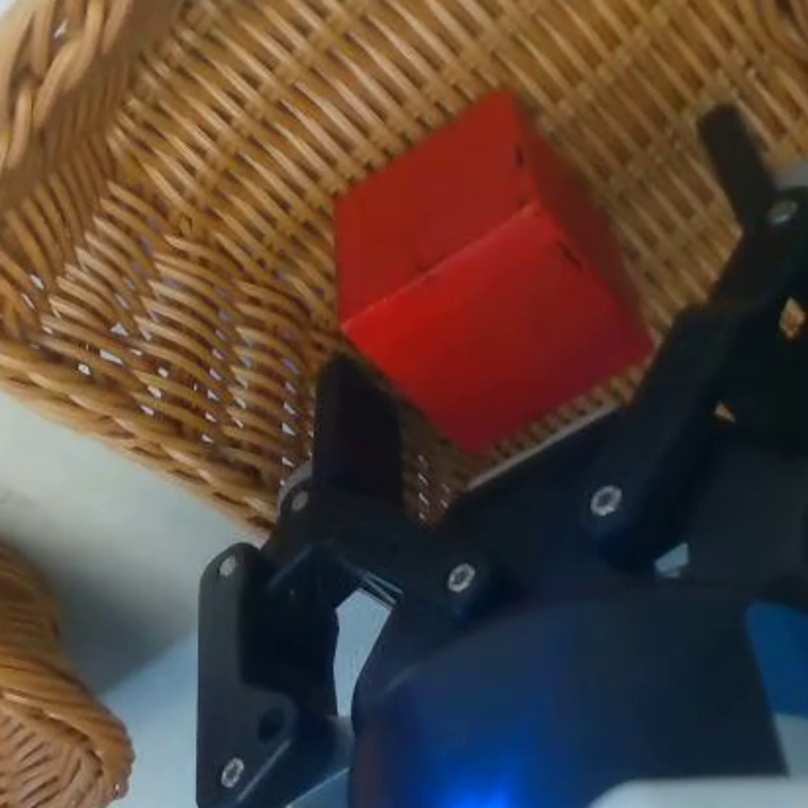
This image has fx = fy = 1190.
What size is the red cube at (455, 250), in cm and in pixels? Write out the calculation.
Actual size ≈ 6.8 cm
Endpoints: (395, 162), (564, 407)
Apparent size = √((564 - 395)² + (407 - 162)²) = 298 px
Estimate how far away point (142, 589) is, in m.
0.402
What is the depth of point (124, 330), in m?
0.269
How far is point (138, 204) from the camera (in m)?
0.280
